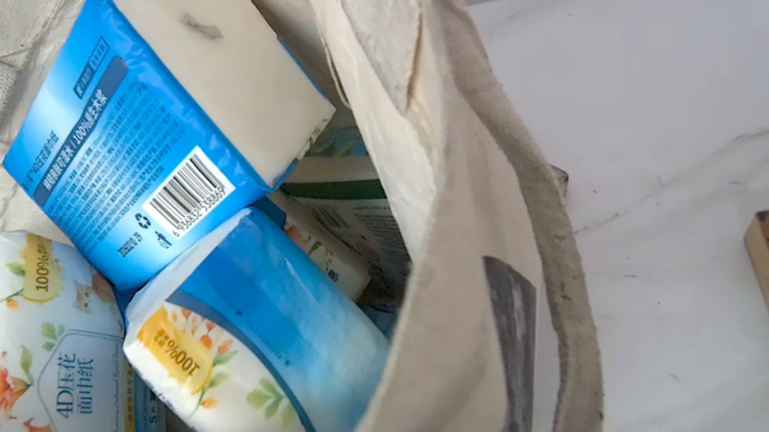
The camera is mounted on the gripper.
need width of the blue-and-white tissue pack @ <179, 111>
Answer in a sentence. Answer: To grasp the blue-and-white tissue pack @ <179, 111>, the gripper must open about 8 cm.
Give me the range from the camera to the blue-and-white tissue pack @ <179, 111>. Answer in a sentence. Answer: Looking through the camera, the blue-and-white tissue pack @ <179, 111> is about 19 cm away.
